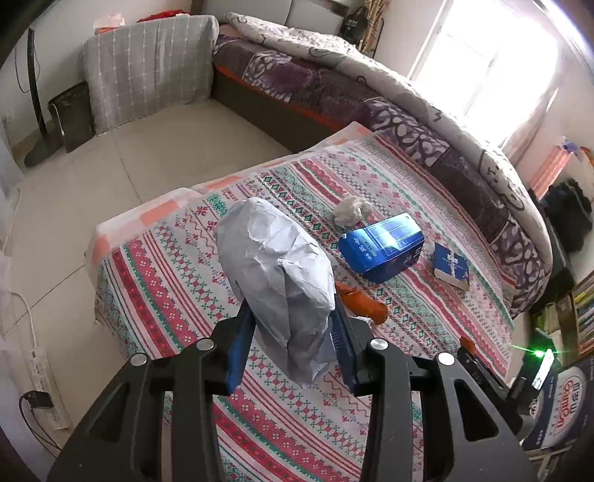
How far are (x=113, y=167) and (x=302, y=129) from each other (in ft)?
2.37

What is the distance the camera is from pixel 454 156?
485 millimetres

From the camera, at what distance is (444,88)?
1.61 meters

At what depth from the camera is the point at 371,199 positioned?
38.5cm

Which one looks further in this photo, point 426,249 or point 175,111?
point 175,111

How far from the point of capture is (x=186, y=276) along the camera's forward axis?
23.4cm

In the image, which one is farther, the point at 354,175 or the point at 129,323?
the point at 354,175

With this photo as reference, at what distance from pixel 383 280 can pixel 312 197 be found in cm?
16.4

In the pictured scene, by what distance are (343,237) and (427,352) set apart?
20.1 cm

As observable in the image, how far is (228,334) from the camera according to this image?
82 mm

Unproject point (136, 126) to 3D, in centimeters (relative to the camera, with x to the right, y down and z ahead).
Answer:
(-73.2, -55.9, 77.9)

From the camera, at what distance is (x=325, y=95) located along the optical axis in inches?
23.86

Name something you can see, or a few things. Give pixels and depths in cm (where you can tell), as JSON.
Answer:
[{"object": "blue box", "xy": [382, 248], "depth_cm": 28.0}, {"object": "power strip", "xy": [41, 370]}, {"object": "crumpled grey-white paper wad", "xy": [274, 267], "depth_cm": 9.6}, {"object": "striped bed cover", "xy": [166, 277], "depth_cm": 22.6}]

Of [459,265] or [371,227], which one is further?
[459,265]

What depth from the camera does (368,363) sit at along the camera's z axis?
0.07m

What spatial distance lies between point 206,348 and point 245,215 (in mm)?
67

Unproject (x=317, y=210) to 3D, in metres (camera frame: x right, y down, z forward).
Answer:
(0.036, -0.051, 0.331)

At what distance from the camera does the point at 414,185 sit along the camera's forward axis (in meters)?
0.46
